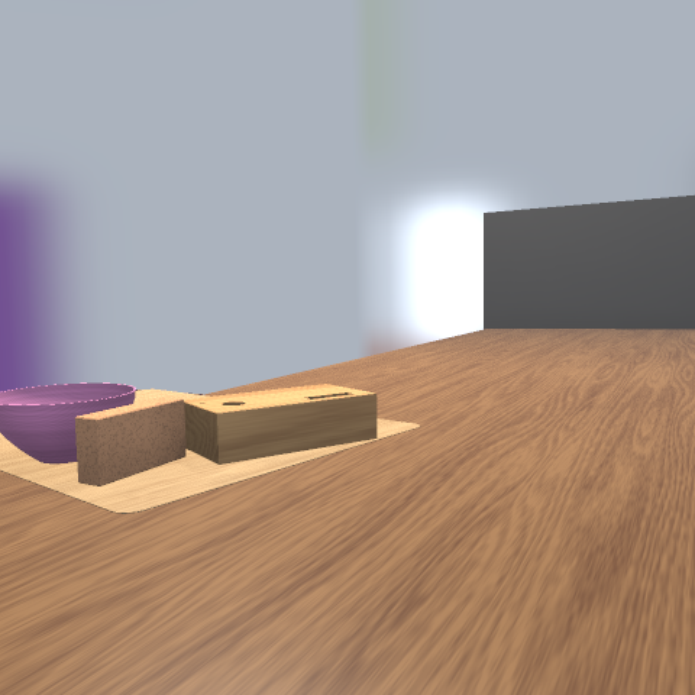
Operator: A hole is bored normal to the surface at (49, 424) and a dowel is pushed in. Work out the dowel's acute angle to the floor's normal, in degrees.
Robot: roughly 65 deg
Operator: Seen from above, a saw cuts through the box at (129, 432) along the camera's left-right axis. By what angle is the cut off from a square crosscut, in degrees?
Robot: roughly 26 deg
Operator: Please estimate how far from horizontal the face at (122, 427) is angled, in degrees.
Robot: roughly 90 deg
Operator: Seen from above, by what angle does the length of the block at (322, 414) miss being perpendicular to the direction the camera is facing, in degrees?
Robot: roughly 36 deg
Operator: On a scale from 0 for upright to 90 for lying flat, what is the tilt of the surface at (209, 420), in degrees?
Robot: roughly 1 deg
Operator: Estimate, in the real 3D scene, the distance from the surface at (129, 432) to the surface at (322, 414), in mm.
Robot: roughly 144 mm
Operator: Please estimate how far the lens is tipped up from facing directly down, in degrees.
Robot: roughly 85 deg
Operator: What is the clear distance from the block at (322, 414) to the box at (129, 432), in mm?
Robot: roughly 10 mm
